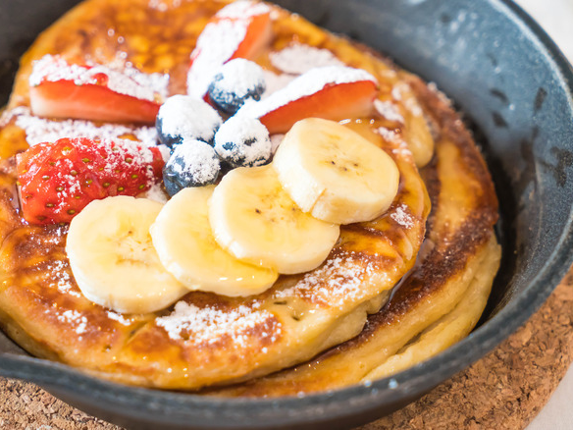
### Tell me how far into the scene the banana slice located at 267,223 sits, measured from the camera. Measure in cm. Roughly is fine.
20cm.

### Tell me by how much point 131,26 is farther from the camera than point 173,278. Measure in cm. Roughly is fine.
7cm.

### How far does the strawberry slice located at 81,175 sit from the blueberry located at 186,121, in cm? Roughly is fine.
3cm.

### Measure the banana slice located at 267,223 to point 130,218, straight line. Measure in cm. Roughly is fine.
3cm.

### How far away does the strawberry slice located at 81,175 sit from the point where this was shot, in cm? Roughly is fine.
21cm.

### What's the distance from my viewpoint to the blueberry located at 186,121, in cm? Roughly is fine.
21cm.

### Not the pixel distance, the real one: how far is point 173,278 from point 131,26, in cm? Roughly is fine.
10cm.

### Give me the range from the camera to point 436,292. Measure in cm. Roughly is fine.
21cm.

